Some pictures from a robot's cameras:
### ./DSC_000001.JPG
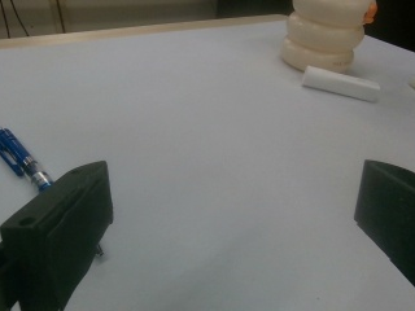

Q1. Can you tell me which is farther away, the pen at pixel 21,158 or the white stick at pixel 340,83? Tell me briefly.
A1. the white stick

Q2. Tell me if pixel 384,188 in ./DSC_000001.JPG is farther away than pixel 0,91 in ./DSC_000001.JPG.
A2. Nope.

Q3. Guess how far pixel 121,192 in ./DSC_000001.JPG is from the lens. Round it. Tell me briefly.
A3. Looks like 8 inches.

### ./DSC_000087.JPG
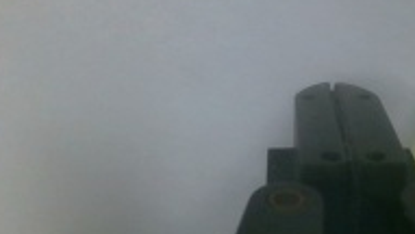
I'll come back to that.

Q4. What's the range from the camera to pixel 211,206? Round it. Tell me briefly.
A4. Close to 5 inches.

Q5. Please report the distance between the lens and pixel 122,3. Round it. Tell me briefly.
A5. About 5 inches.

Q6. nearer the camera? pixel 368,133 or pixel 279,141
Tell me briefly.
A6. Pixel 368,133, it seems.

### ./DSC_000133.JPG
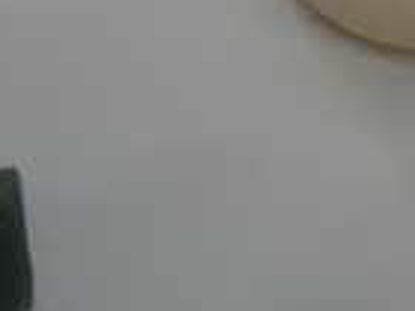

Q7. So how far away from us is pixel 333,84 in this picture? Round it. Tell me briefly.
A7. Depth: 9 inches.

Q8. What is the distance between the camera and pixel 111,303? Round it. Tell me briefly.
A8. About 6 inches from the camera.

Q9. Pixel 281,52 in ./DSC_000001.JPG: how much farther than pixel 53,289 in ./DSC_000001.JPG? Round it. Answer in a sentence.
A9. That's about 14 inches.

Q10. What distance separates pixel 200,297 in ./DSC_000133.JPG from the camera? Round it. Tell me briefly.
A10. Close to 7 inches.

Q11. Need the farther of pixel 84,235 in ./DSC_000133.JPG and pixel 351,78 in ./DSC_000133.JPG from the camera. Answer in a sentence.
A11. Pixel 351,78 in ./DSC_000133.JPG, it's more distant.

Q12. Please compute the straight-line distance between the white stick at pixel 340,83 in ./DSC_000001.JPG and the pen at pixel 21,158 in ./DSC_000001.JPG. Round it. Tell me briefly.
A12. ~13 inches

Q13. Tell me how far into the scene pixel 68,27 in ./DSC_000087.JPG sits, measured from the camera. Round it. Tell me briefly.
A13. About 5 inches from the camera.

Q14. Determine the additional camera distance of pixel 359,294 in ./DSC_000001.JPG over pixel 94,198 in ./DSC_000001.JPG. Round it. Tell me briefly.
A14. Approximately 3 inches.

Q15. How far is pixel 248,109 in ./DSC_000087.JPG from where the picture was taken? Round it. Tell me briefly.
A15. 5 inches or so.

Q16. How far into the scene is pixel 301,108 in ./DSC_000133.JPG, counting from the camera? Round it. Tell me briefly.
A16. 9 inches, roughly.

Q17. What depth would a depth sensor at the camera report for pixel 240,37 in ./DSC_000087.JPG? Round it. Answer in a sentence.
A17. The camera is 5 inches from pixel 240,37 in ./DSC_000087.JPG.

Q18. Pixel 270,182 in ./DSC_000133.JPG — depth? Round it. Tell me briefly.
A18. 8 inches from the camera.

